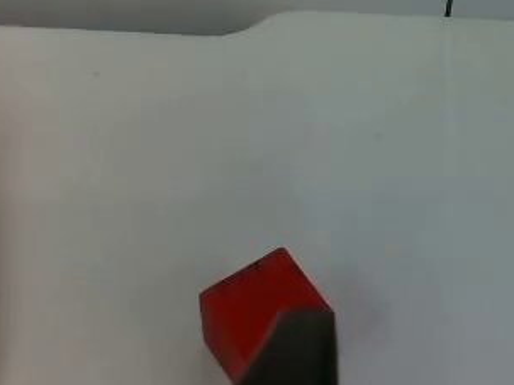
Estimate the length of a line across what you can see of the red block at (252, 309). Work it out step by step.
Actual span ≈ 6.3 cm
Endpoints: (207, 344), (302, 273)
Span in the image = √((302 - 207)² + (344 - 273)²) = 119 px
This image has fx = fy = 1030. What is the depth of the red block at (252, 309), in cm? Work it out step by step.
Depth = focal length × actual span / span in the image = 1030 × 6.3 / 119 = 54.5 cm
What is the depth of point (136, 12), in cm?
72.7
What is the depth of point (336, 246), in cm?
59.8
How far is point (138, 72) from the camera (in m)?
0.678
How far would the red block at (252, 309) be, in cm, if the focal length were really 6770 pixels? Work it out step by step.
Depth = focal length × actual span / span in the image = 6770 × 6.3 / 119 = 358.4 cm
